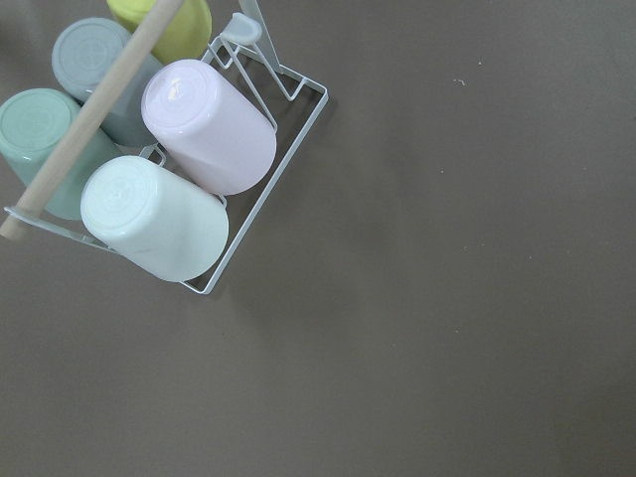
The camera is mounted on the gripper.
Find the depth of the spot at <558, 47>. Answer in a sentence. Along the camera's viewing axis, the spot at <558, 47> is 43.5 centimeters out.
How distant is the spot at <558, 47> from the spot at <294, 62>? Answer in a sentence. From the spot at <294, 62> to the spot at <558, 47> it is 25.3 centimeters.
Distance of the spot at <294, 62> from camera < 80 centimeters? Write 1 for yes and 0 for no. 1
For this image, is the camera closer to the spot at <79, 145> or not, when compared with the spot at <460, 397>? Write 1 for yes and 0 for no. 1
